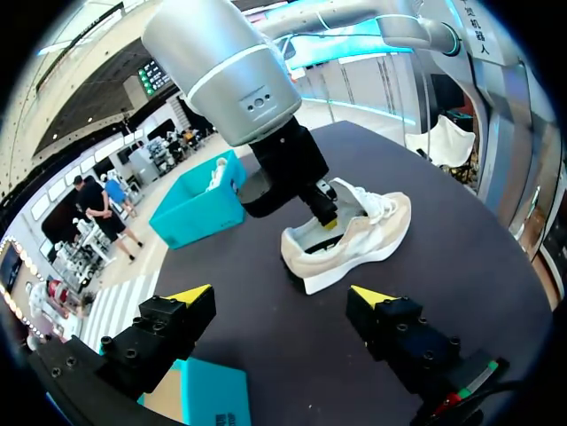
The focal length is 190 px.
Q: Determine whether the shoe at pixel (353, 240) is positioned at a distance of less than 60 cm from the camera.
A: yes
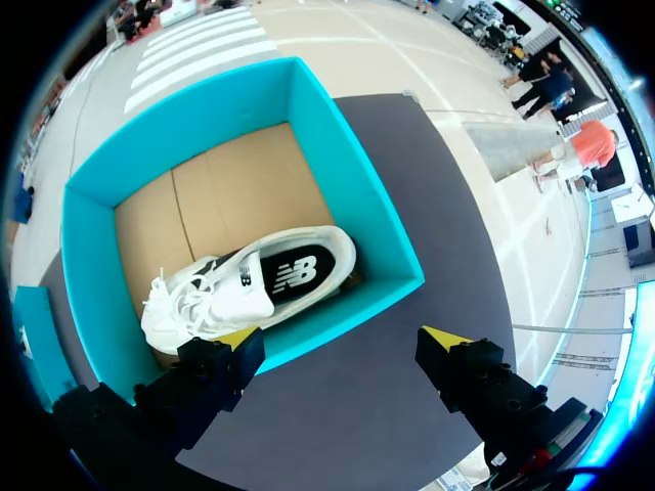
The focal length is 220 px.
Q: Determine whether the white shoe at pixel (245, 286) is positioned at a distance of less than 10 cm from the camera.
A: no
